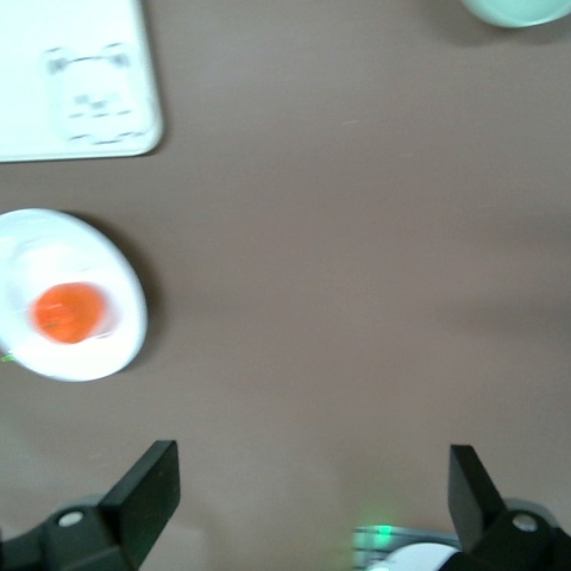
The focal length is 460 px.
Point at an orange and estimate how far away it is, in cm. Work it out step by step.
Location: (69, 313)
Opposite edges: (46, 337), (94, 288)
Size in pixels = sqrt((94 - 46)^2 + (337 - 288)^2) = 69 px
Actual size: about 7.8 cm
Distance from the camera = focal length * actual size / size in pixels = 460 * 7.8 / 69 = 52.0 cm
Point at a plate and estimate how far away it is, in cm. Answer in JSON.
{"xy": [12, 256], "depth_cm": 56.6}
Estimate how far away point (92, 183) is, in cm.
53.8
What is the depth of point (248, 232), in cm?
53.4
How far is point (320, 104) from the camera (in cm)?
47.3
